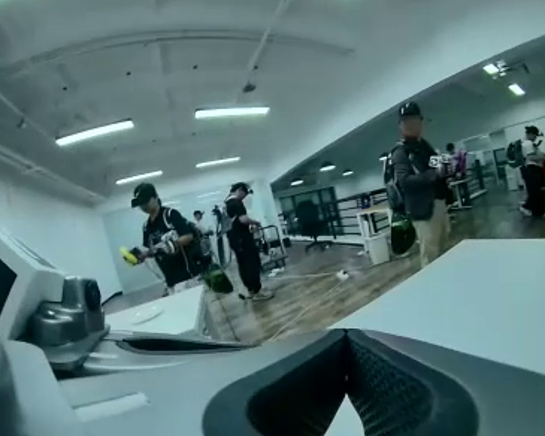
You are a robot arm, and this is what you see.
**At what distance from the camera does the point at (366,271) appear (meters)? Reply in plain English.**
That's 2.51 m.

**Report the depth value at the point at (493,41). I need it in meters. Reply in plain English.**
That's 1.11 m.

**Camera distance of the point at (365,176) (meters)? Reply in plain English.**
The depth is 4.43 m.

